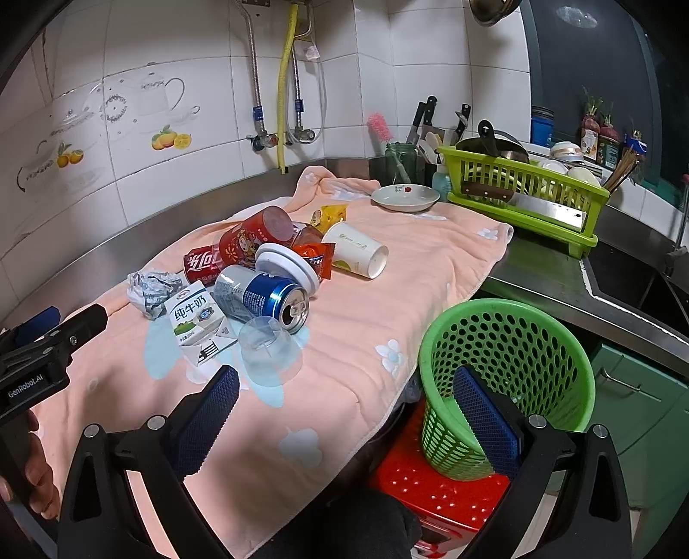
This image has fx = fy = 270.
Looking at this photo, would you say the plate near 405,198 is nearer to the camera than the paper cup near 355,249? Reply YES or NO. NO
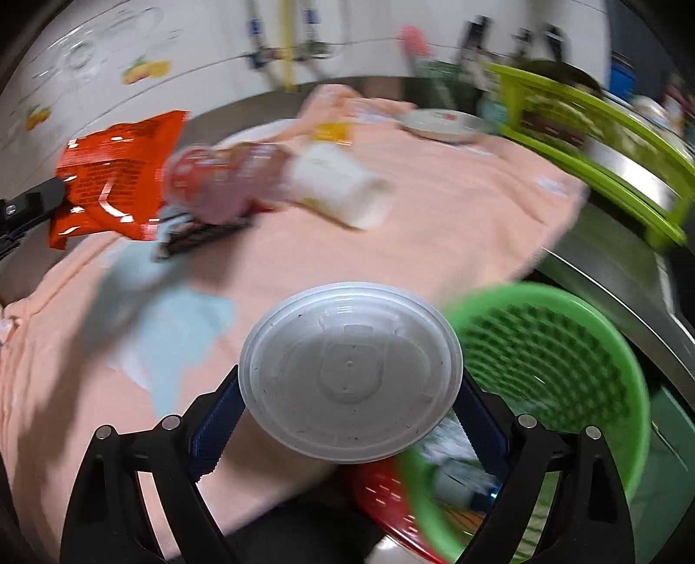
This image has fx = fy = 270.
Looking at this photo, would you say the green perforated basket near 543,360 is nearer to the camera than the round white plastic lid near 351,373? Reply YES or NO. NO
